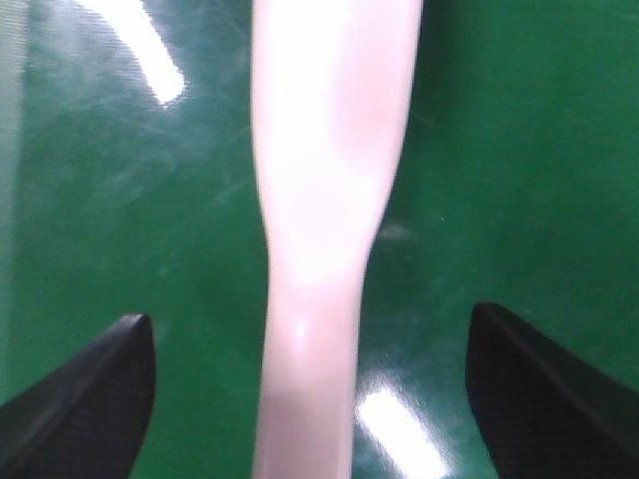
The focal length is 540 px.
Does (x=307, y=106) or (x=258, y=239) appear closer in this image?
(x=307, y=106)

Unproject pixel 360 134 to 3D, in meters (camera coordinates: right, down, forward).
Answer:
(0.010, -0.026, 0.132)

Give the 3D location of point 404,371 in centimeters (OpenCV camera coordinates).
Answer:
(3.3, 5.1, 21.4)

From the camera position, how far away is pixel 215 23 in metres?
0.170

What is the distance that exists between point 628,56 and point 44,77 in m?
0.194

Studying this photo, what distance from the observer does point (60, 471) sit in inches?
2.93

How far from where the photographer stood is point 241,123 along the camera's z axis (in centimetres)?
18.1

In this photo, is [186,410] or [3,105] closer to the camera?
[3,105]

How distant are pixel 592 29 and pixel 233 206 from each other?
13.5 centimetres

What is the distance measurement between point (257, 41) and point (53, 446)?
9.8 cm

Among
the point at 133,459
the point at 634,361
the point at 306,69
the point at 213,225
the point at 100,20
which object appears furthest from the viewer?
the point at 634,361

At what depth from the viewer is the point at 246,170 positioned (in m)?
0.188

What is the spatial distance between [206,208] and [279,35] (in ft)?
0.269

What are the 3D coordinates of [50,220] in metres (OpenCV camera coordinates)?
(-0.096, -0.007, 0.194)

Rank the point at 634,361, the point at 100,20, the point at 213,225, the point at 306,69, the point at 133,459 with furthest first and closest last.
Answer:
the point at 634,361, the point at 213,225, the point at 100,20, the point at 306,69, the point at 133,459

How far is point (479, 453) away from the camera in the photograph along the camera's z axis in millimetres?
227

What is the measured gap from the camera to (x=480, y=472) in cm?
22.9

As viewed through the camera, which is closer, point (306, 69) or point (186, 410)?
point (306, 69)

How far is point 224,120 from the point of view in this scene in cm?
18.1

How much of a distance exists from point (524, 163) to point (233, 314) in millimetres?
119

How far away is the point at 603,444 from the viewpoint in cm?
7.3

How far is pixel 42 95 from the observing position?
17.9cm

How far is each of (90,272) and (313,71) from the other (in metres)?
0.121
